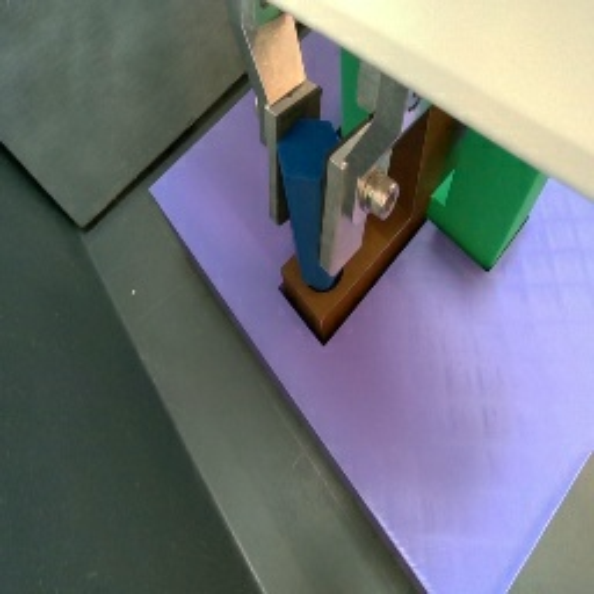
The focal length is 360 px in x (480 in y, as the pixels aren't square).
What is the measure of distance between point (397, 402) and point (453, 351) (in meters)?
0.031

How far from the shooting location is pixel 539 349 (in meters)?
0.156

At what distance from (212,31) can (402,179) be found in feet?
0.723

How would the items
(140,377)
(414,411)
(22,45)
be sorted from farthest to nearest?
(22,45)
(140,377)
(414,411)

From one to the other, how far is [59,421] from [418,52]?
0.173 m

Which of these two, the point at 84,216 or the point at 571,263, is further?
the point at 84,216

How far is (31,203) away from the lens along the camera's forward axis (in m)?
0.262

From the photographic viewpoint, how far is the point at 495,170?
0.140 meters

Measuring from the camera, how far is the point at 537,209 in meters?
0.179

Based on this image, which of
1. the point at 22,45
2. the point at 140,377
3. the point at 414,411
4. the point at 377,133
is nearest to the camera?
the point at 377,133

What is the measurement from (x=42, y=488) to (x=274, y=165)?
0.407ft

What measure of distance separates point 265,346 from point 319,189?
7.3 cm

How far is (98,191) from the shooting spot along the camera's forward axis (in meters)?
0.288

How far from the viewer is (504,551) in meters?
0.134

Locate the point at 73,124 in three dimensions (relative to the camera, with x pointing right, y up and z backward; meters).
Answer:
(-0.166, 0.101, -0.275)

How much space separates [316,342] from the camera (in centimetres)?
17.3

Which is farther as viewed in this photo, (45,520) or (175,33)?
(175,33)

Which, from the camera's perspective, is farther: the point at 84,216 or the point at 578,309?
the point at 84,216

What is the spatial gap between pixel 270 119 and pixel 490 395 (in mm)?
123

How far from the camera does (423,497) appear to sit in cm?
14.4

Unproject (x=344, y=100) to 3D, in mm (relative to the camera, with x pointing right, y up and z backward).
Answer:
(29, 79, -192)

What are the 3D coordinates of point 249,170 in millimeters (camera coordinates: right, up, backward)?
(-24, 58, -216)

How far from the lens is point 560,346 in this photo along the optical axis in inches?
6.10
